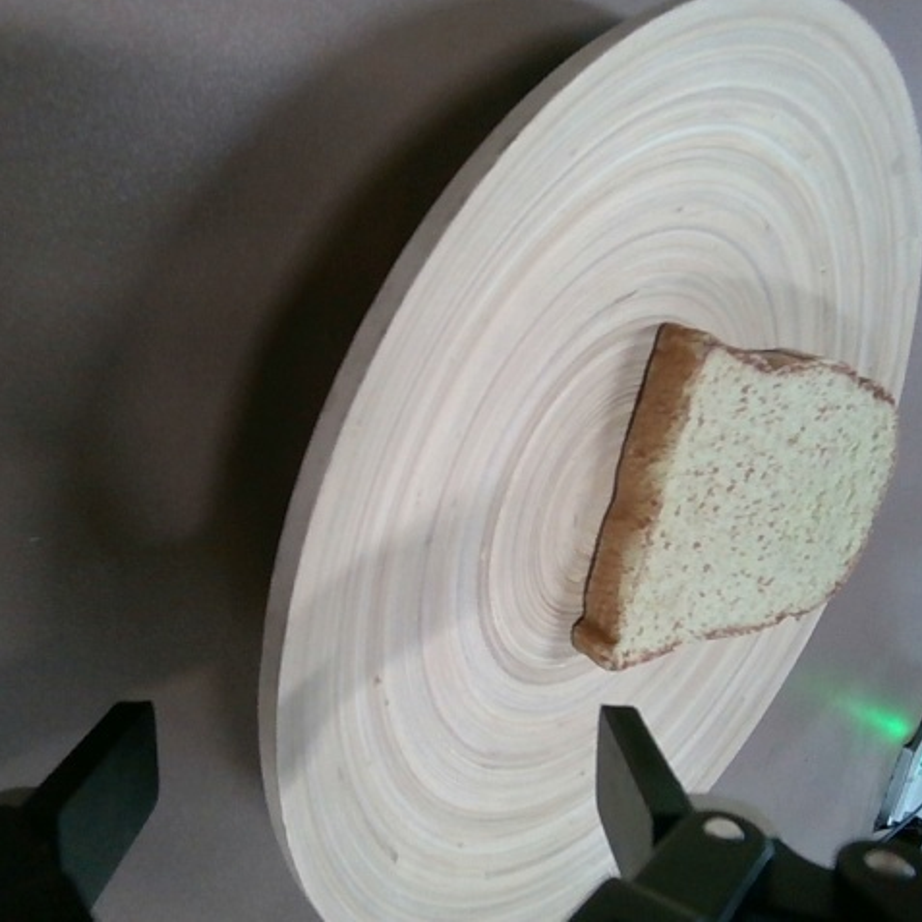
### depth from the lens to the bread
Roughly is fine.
0.28m

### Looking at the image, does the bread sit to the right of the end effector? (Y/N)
Y

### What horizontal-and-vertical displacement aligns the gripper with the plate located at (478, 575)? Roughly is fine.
right 0.03m, up 0.03m

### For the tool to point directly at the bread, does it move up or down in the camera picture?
up

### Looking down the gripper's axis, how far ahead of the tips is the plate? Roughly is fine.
0.06m

